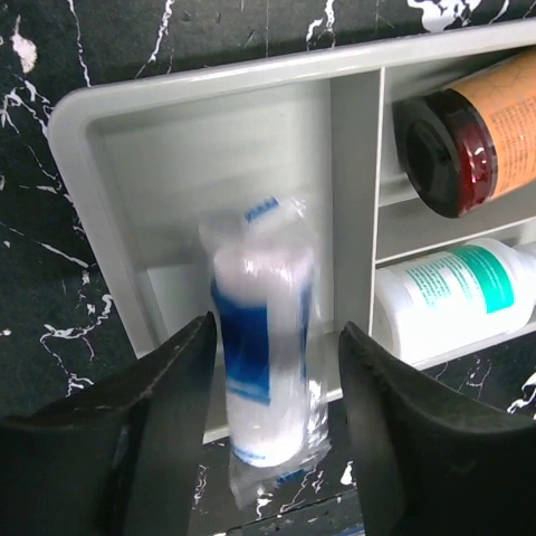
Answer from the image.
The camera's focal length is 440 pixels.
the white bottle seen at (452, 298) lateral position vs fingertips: right: 7.1 centimeters
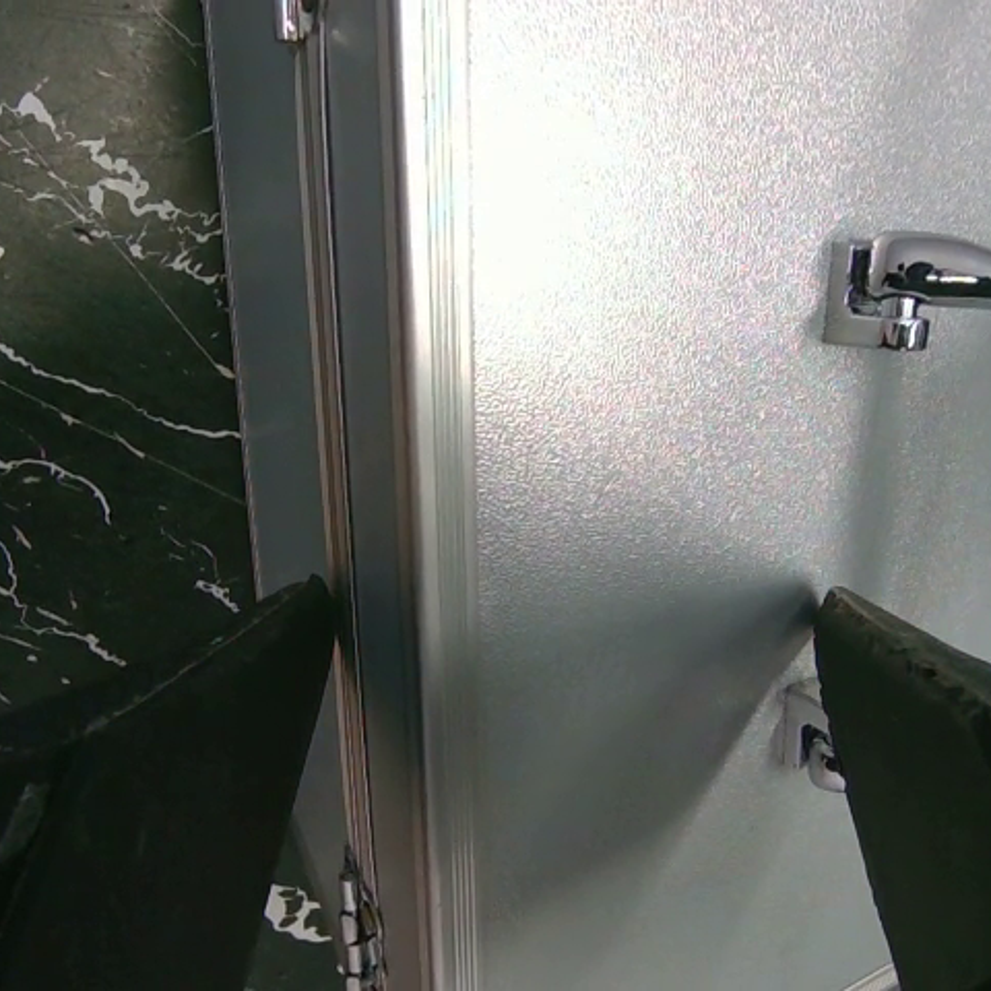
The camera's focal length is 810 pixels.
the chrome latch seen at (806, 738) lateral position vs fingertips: right: 4.5 centimeters
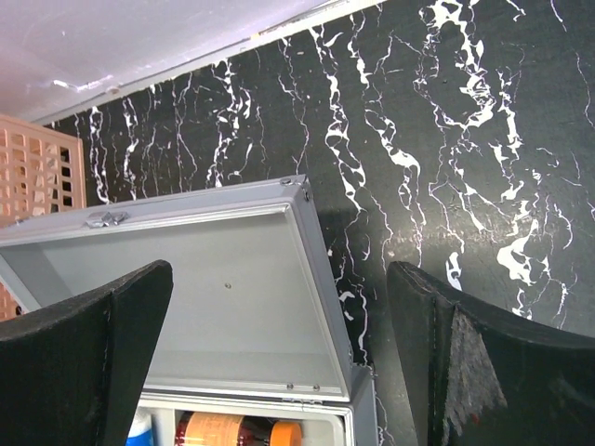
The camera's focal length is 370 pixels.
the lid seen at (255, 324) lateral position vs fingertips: left: 2.5 centimeters
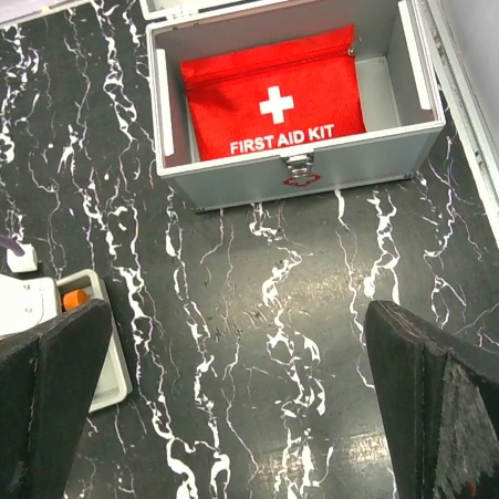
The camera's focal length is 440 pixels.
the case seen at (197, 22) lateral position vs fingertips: left: 4.7 centimeters
